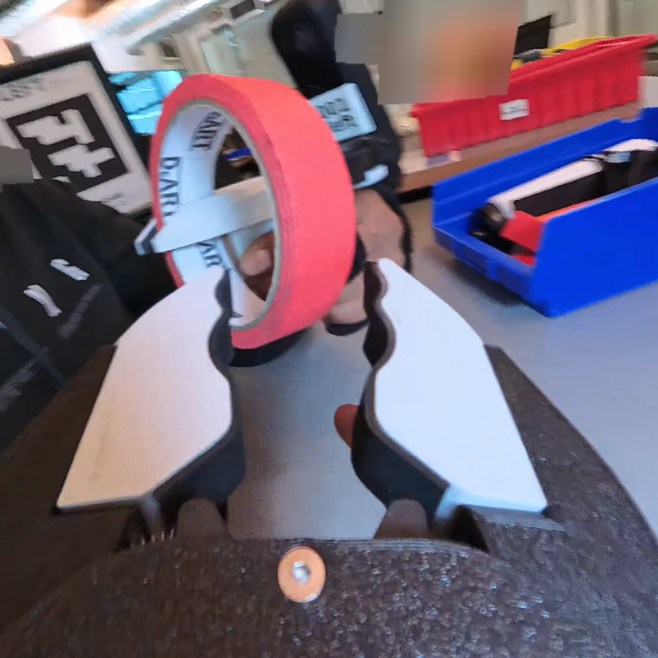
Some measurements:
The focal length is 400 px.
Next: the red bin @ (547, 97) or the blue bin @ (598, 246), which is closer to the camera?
the blue bin
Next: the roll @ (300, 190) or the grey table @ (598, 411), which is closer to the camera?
the roll
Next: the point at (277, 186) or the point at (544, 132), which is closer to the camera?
the point at (277, 186)
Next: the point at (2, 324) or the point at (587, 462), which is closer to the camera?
the point at (587, 462)
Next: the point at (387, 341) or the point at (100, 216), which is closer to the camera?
the point at (387, 341)
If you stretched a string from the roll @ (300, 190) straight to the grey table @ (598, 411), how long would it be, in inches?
about 10.8 inches
